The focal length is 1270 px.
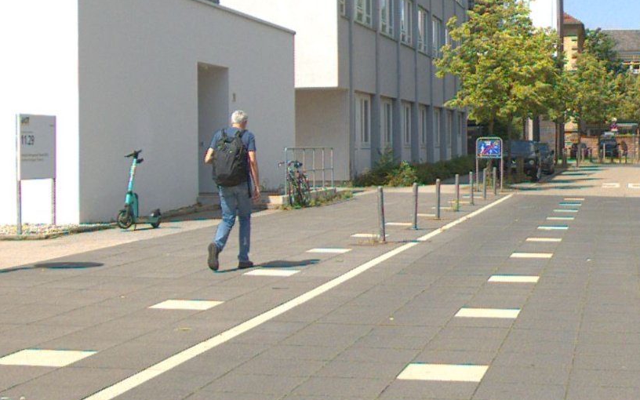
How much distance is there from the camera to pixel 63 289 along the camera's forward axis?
13.1 metres

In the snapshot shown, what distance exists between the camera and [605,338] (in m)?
9.60

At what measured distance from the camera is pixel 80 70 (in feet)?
73.1

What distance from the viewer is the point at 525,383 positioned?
26.0 ft

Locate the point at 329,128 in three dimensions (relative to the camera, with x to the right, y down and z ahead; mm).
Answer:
(300, -2300, 42663)

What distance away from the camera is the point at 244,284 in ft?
44.2

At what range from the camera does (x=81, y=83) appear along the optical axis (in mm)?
22274

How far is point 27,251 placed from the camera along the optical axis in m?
17.6

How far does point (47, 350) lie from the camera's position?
929 cm

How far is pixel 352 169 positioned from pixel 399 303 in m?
30.9

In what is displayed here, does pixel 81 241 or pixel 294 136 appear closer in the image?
pixel 81 241

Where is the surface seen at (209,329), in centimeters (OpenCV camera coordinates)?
(-86, 97, 1024)

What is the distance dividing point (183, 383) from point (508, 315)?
382 cm

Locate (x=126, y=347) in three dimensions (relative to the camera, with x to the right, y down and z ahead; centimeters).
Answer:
(-138, 101, 943)

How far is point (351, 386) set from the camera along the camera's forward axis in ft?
25.9

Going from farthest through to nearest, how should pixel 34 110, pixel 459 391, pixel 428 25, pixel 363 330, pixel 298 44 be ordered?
pixel 428 25
pixel 298 44
pixel 34 110
pixel 363 330
pixel 459 391

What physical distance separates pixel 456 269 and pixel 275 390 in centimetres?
741

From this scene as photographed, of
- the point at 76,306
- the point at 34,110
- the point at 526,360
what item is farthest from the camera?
the point at 34,110

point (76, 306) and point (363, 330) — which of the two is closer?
point (363, 330)

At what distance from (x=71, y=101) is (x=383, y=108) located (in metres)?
28.0

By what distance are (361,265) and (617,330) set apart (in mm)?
5494

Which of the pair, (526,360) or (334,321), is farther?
(334,321)

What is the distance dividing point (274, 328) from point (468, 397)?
2979 mm
